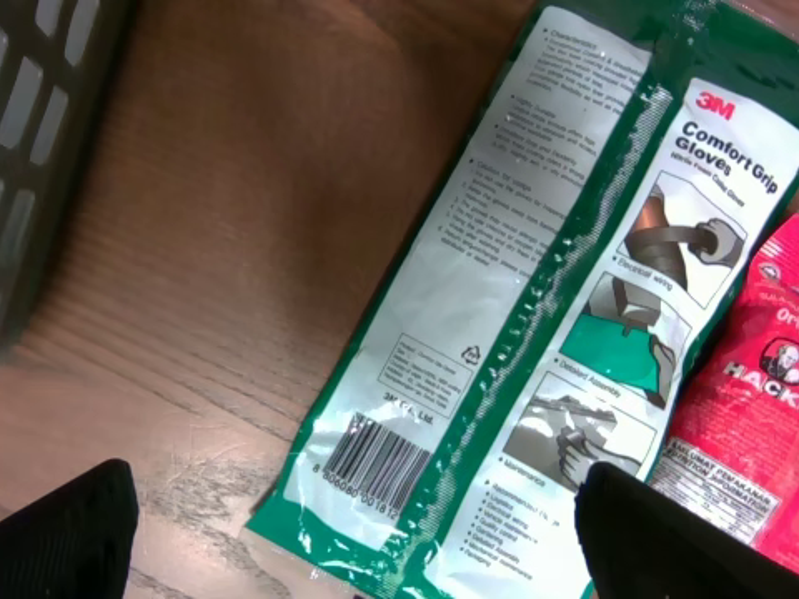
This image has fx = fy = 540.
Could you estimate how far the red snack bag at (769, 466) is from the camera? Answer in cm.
20.9 centimetres

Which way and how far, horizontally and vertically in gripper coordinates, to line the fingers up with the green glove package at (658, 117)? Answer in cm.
12.9 centimetres to the right and 4.2 centimetres up

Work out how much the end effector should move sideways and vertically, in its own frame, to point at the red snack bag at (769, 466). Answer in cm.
16.4 centimetres to the right and 7.8 centimetres down

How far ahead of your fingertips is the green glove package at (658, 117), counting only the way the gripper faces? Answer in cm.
16.6 centimetres

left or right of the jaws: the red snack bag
right

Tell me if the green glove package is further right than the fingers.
yes

